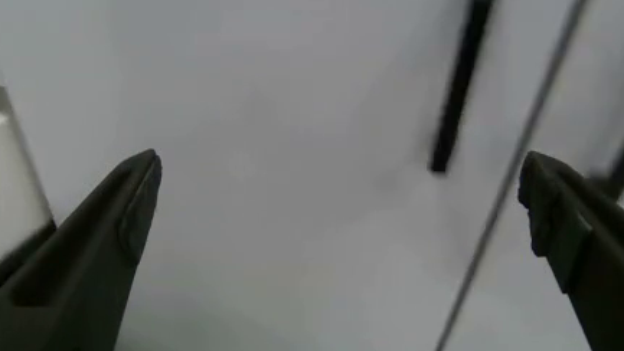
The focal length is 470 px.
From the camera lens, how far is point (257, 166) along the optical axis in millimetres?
328

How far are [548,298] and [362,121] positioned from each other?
16.6 centimetres

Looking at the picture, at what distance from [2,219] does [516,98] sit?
45.4cm

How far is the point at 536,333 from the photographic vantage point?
0.318m

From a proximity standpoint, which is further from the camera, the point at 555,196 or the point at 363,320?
the point at 363,320

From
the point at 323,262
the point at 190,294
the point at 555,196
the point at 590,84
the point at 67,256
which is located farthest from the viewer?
the point at 190,294

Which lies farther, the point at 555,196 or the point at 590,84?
the point at 590,84

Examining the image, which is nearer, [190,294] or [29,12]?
[29,12]

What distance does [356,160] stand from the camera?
0.295 meters

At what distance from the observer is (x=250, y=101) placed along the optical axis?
0.298 m

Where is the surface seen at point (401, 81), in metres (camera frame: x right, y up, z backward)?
(0.048, 0.051, -0.253)

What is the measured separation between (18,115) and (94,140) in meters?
0.083

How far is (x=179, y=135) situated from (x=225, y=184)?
0.049 m

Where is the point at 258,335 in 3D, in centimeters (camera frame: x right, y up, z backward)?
(-5.2, -15.6, -45.5)

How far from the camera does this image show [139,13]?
0.290m

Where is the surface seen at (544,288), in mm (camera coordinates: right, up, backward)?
(147, -72, -297)

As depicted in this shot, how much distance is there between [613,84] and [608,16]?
0.032 meters

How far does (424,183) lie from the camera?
28.6 centimetres

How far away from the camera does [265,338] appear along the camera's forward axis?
0.453 metres

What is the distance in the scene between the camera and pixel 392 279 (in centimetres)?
34.3

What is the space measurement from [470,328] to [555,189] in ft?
0.863

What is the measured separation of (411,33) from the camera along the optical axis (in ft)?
0.776

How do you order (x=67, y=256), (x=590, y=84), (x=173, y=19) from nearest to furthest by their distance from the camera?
1. (x=67, y=256)
2. (x=590, y=84)
3. (x=173, y=19)
